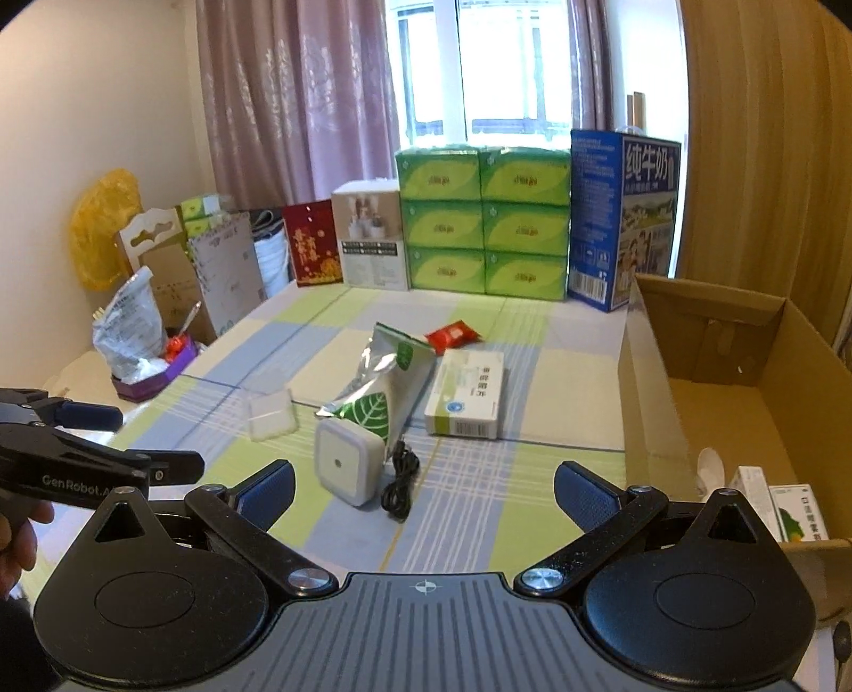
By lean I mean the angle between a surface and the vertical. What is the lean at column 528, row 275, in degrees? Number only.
0
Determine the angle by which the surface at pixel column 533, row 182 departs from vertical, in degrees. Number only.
3
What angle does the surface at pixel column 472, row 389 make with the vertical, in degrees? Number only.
90
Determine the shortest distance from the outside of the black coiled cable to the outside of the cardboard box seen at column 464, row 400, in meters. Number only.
0.029
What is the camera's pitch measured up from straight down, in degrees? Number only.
59
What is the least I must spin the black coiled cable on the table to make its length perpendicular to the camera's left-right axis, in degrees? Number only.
9
